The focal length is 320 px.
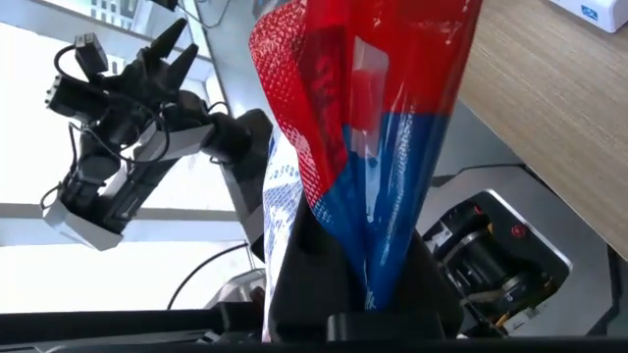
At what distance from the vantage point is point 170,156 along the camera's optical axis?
0.530 metres

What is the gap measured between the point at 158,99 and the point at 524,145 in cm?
50.1

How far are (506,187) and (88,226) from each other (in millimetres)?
971

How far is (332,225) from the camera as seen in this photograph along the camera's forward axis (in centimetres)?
7.1

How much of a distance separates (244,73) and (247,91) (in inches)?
6.98

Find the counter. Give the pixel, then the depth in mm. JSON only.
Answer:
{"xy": [559, 108], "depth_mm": 334}

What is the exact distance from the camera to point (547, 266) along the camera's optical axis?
0.770m

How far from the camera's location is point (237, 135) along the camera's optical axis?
60.2 centimetres

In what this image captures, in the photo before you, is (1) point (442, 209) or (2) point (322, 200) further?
(1) point (442, 209)

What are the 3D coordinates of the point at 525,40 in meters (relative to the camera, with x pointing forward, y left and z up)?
(0.365, -0.242, 0.155)

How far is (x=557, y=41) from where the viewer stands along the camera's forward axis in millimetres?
342

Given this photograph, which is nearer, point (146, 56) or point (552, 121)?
point (552, 121)

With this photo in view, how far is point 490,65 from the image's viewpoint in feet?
1.282

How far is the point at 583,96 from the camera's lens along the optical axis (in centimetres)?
32.0

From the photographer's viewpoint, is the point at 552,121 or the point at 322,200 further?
the point at 552,121

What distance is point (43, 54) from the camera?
2.191 m

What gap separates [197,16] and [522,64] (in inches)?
137.98

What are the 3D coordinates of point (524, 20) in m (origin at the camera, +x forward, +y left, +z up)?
(0.368, -0.243, 0.181)
